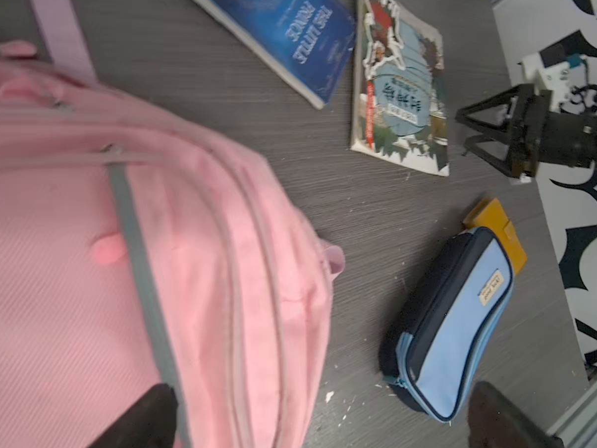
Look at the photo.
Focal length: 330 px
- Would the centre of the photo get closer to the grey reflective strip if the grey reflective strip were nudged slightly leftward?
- no
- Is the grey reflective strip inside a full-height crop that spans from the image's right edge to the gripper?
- no
